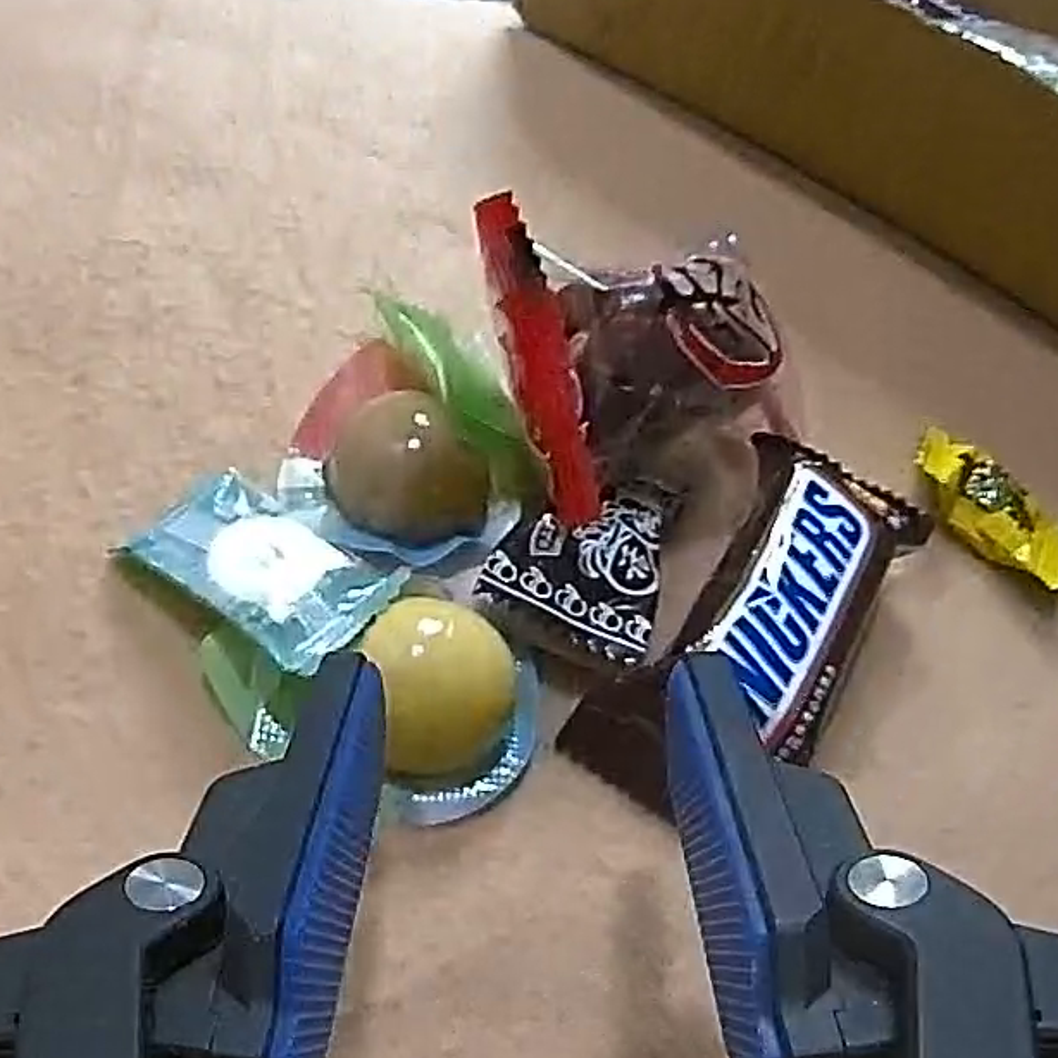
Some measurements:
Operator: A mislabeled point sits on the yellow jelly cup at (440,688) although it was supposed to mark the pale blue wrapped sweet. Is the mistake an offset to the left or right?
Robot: right
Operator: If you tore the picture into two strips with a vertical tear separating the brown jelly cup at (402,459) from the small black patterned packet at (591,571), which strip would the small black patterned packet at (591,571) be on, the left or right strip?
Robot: right
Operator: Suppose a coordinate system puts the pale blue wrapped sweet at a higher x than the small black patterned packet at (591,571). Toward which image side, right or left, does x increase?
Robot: left
